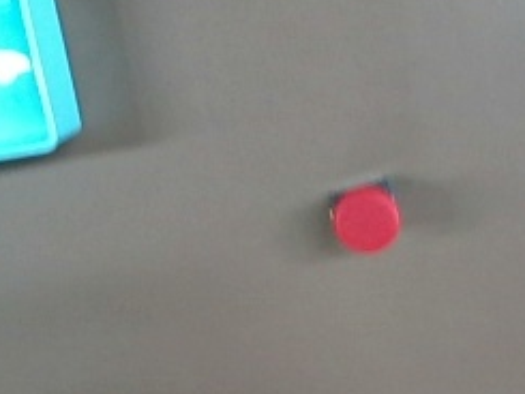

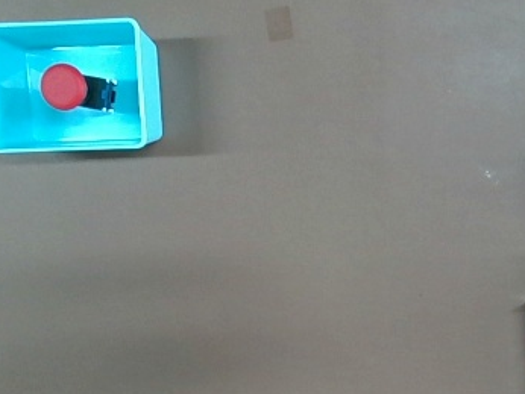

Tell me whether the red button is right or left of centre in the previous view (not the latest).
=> right
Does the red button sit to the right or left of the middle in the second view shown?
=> left
